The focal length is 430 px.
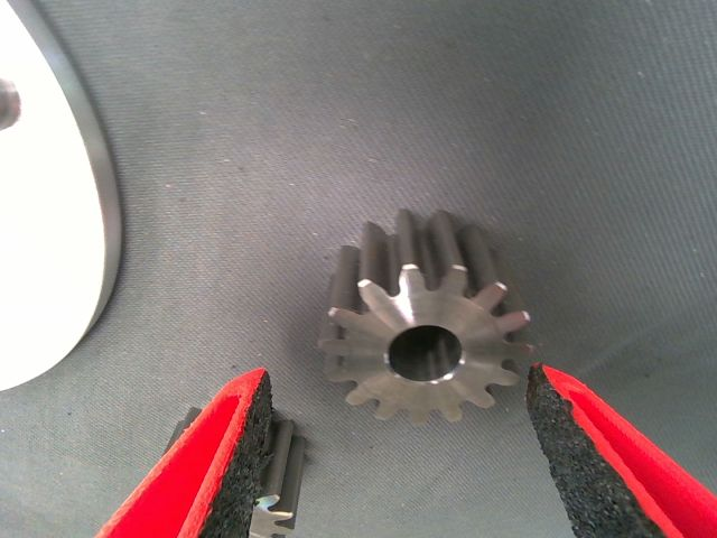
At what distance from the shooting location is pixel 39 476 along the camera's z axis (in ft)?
0.500

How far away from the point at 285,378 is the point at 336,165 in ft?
0.210

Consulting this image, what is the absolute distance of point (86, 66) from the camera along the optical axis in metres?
0.081

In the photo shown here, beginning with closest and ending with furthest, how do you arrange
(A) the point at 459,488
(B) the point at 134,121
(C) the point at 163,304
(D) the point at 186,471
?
(D) the point at 186,471
(B) the point at 134,121
(C) the point at 163,304
(A) the point at 459,488

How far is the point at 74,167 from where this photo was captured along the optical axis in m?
0.084

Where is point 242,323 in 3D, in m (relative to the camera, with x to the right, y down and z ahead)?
(-0.031, 0.012, 0.113)

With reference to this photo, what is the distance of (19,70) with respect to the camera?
0.246 feet

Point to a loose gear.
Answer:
(425, 330)

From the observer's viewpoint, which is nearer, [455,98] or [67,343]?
[455,98]

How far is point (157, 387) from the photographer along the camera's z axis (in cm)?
12.6

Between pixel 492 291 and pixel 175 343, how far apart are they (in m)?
0.086

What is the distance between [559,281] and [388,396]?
0.050 meters

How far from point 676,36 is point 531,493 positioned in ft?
0.452

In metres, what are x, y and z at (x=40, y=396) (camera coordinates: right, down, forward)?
(-0.098, 0.036, 0.130)

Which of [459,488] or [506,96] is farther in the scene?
[459,488]

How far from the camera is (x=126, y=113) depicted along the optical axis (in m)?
0.085

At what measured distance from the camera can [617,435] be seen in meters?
0.071

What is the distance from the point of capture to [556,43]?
0.077m
